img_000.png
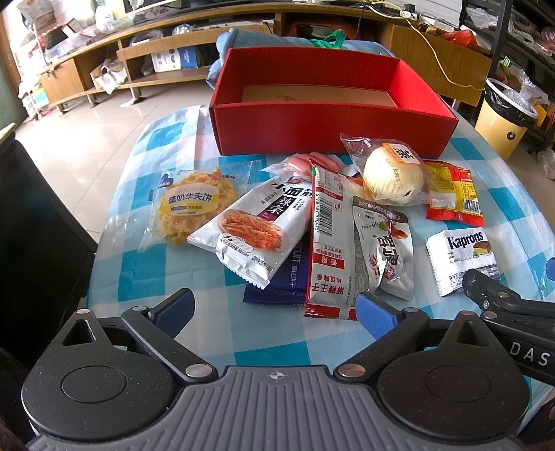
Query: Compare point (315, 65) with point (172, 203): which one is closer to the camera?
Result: Checking point (315, 65) against point (172, 203), the one with less depth is point (172, 203).
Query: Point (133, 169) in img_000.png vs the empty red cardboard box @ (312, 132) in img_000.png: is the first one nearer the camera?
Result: no
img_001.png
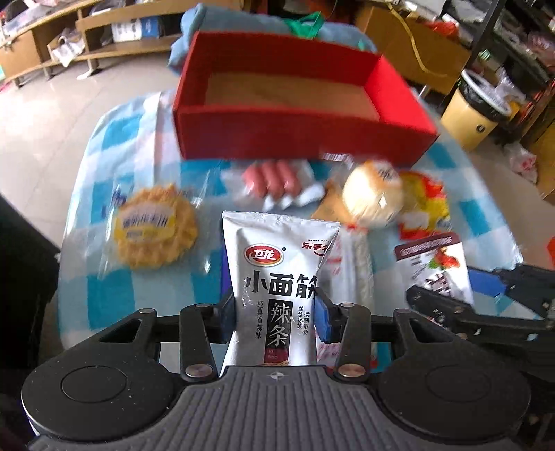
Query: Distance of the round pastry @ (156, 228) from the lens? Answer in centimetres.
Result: The round pastry @ (156, 228) has a depth from the camera of 19.7 cm.
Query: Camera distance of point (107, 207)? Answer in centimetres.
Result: From where the picture was taken, point (107, 207) is about 23.4 cm away.
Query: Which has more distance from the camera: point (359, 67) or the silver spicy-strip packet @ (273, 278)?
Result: Between the silver spicy-strip packet @ (273, 278) and point (359, 67), the more distant from the lens is point (359, 67).
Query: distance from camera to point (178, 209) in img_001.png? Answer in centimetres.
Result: The camera's distance to point (178, 209) in img_001.png comes out to 20.9 cm.
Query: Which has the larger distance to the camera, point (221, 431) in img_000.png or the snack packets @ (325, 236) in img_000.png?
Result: Of point (221, 431) in img_000.png and the snack packets @ (325, 236) in img_000.png, the one with the larger depth is the snack packets @ (325, 236) in img_000.png.
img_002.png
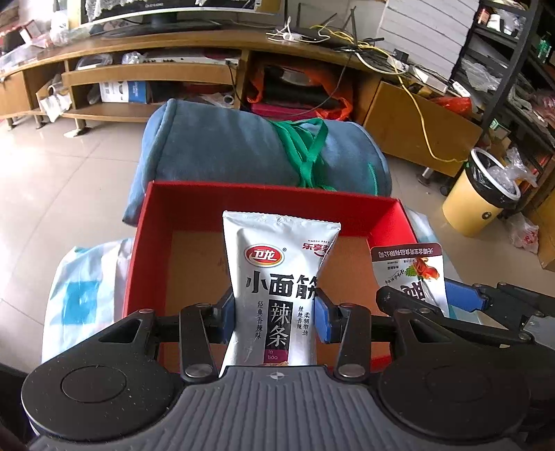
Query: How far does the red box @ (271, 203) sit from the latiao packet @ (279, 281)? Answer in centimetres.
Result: The distance from the latiao packet @ (279, 281) to the red box @ (271, 203) is 14.3 cm.
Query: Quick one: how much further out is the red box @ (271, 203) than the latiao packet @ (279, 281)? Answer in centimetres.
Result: The offset in depth of the red box @ (271, 203) relative to the latiao packet @ (279, 281) is 13.1 cm.
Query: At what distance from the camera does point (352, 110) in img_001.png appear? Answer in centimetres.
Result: From where the picture was taken, point (352, 110) in img_001.png is about 32.4 cm away.
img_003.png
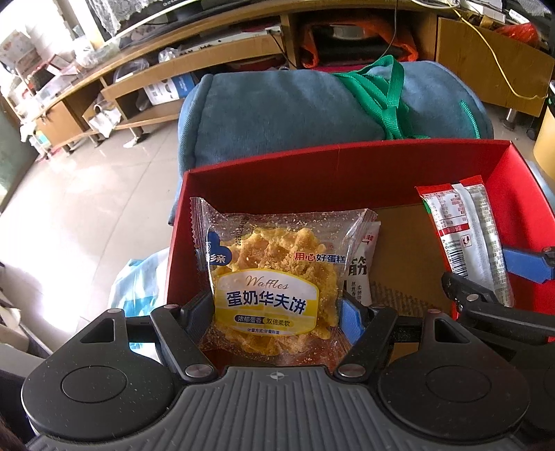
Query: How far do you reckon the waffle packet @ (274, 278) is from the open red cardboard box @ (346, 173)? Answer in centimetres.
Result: distance from the waffle packet @ (274, 278) to the open red cardboard box @ (346, 173) is roughly 10.2 cm
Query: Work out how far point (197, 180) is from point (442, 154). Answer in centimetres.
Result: From point (197, 180) to point (442, 154) it is 19.1 cm.
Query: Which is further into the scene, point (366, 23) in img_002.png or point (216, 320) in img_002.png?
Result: For point (366, 23) in img_002.png versus point (216, 320) in img_002.png, the deeper object is point (366, 23) in img_002.png.
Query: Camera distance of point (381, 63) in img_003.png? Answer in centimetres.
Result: The z-distance from the camera to point (381, 63) in img_003.png is 23.7 cm.
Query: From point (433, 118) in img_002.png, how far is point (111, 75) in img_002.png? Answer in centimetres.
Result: The direct distance between point (433, 118) in img_002.png and point (111, 75) in img_002.png works out to 103.7 cm.
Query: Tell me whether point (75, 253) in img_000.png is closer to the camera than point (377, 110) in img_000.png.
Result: no
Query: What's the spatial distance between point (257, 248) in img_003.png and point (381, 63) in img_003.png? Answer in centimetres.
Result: Going straight from point (257, 248) in img_003.png to point (381, 63) in img_003.png covers 26.5 cm.
